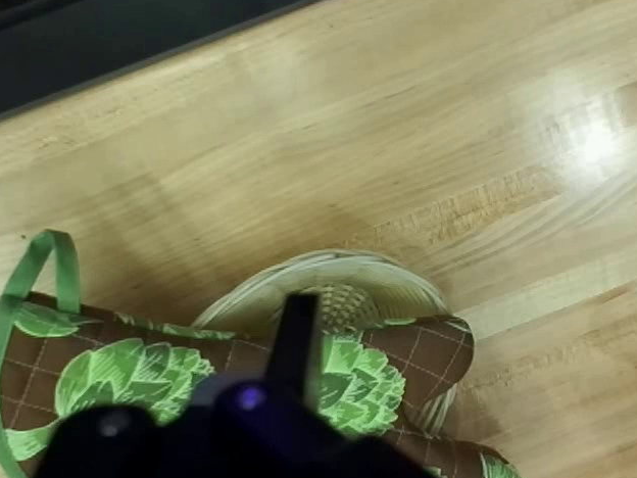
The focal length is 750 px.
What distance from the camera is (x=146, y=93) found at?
0.411 metres

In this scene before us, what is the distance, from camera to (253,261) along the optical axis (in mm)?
454

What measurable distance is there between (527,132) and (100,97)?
0.792ft

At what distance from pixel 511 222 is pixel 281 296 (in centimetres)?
15.5

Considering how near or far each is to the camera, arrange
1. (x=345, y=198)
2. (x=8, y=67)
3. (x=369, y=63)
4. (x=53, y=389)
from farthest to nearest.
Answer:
(x=8, y=67)
(x=345, y=198)
(x=369, y=63)
(x=53, y=389)

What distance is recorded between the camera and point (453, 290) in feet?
1.556

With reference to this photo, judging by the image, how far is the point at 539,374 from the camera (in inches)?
19.74

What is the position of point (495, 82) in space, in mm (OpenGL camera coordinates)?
(103, 91, -425)

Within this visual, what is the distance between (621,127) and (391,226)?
6.03 inches

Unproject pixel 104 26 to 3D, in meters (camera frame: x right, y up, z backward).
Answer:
(-0.331, 0.333, -1.211)

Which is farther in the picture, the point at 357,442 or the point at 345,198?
the point at 345,198

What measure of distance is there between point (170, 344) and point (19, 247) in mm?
119

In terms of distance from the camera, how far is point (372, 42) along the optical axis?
0.410 meters

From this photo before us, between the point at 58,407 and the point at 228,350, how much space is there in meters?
0.084

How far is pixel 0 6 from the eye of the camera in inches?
48.85

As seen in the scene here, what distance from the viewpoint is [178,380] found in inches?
14.98

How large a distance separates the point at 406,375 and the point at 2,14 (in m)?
1.088

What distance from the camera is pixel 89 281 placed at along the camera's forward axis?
0.448 meters

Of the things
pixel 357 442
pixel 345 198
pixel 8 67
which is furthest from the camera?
pixel 8 67

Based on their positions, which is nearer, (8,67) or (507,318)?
(507,318)

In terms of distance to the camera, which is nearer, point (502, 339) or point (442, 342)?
point (442, 342)

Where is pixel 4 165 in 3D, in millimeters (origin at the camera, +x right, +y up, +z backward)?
(-166, 39, -418)

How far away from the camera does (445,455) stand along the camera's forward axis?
1.400 ft
